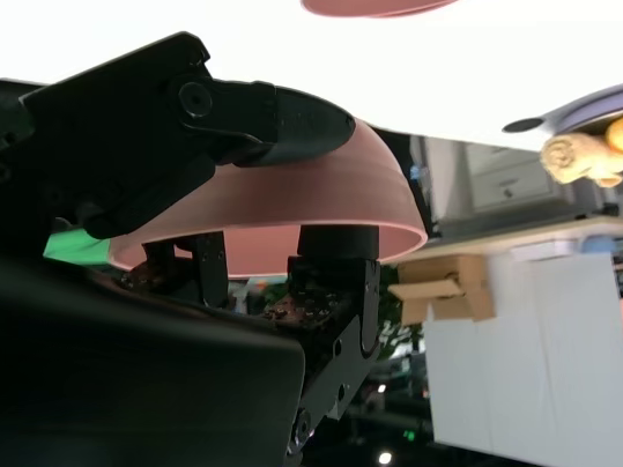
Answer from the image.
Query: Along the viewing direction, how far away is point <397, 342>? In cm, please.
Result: Its depth is about 435.4cm.
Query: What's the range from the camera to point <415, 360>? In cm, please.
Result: I'd estimate 489.3cm.
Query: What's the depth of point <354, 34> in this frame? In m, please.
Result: Maybe 0.421m.
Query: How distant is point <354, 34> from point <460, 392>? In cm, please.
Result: Close to 241.9cm.
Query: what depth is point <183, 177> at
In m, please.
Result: I'd estimate 0.083m.
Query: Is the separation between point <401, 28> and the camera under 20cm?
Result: nope
